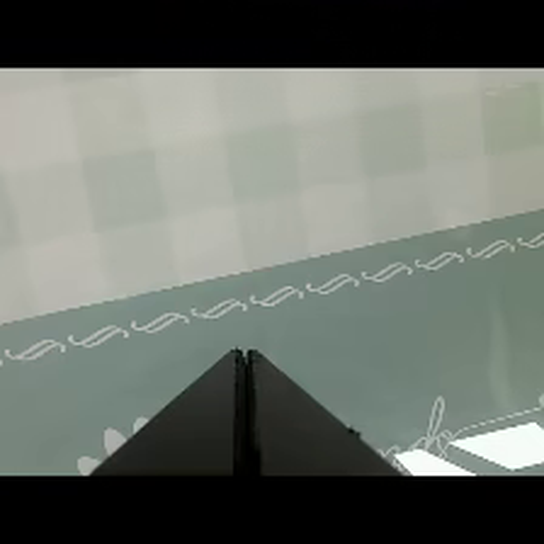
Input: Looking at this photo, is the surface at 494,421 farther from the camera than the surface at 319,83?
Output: yes
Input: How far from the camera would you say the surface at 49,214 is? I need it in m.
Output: around 0.309 m
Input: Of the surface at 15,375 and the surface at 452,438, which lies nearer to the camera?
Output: the surface at 15,375
